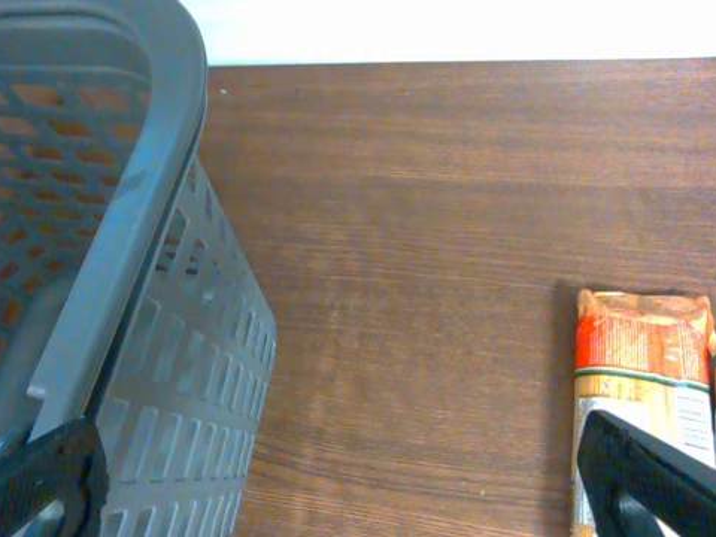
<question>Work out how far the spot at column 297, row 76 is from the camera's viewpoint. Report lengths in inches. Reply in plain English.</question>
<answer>I'd say 21.2 inches.</answer>
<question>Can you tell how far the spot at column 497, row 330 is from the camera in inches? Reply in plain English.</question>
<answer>The depth is 15.4 inches.</answer>
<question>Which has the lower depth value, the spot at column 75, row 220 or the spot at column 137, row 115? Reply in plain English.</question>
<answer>The spot at column 137, row 115 is the nearer one.</answer>
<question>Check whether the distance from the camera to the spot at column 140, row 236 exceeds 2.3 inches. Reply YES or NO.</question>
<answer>YES</answer>
